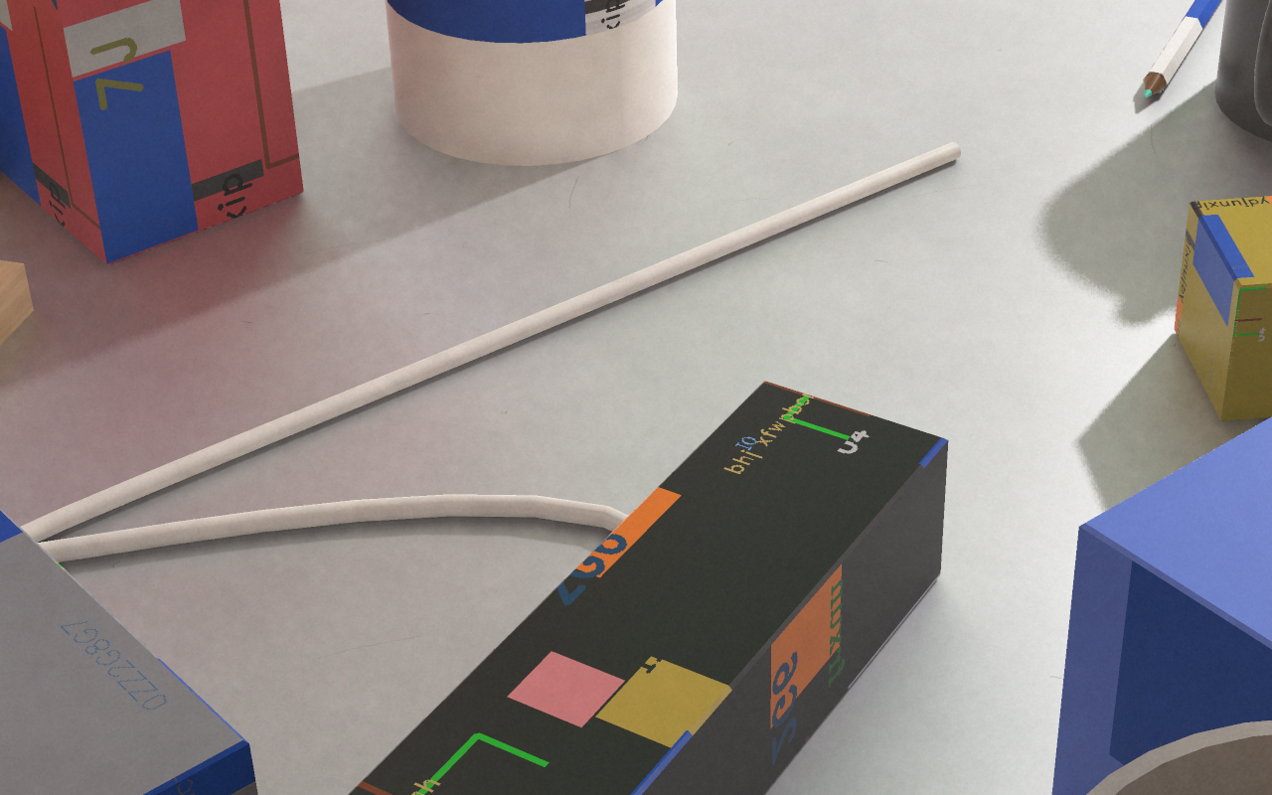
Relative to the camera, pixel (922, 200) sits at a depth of 67 centimeters.
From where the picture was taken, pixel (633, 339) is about 61 centimeters away.
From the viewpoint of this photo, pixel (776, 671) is 46 centimeters away.
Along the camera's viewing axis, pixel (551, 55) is 67 centimeters out.
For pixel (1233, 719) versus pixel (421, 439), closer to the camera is pixel (1233, 719).
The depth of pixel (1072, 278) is 63 centimeters.
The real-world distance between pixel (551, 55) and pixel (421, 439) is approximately 15 centimeters.
